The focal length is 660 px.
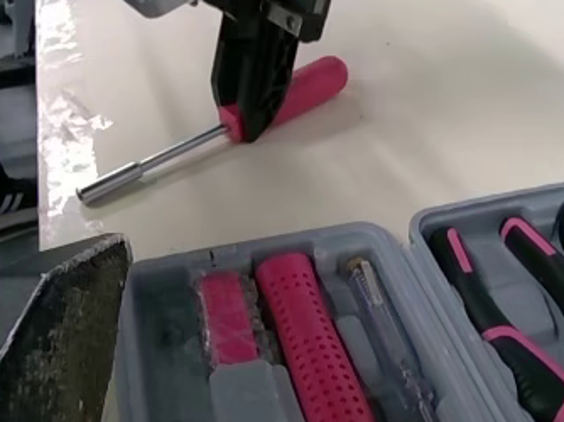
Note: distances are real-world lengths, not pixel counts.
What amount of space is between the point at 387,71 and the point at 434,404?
9.37 inches

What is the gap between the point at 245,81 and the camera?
339mm

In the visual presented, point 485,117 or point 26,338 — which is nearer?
point 26,338

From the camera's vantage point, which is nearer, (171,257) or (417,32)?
(171,257)

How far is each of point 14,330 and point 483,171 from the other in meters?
0.301

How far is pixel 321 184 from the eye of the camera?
0.330 m

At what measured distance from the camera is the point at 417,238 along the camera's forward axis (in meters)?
0.276

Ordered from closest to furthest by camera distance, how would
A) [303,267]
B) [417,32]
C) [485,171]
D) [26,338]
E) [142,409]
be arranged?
[26,338]
[142,409]
[303,267]
[485,171]
[417,32]

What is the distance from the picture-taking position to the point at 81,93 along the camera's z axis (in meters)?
0.408

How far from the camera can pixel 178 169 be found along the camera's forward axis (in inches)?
13.61

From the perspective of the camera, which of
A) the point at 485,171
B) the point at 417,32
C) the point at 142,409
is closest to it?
the point at 142,409

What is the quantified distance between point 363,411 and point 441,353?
0.037 metres

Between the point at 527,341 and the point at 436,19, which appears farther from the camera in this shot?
the point at 436,19

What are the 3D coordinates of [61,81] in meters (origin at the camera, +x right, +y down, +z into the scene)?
(-0.141, -0.082, 0.421)

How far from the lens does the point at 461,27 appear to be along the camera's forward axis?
0.456m

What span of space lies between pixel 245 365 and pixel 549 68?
297 mm

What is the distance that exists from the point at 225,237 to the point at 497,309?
124 mm

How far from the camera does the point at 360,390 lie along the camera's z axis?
0.227 m

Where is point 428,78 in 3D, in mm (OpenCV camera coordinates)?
(89, -81, 405)

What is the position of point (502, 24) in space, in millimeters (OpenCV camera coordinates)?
(154, -131, 461)

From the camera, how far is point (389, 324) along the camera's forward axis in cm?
25.1

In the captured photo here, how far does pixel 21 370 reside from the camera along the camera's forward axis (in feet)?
0.213

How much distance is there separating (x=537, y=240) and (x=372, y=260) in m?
0.070
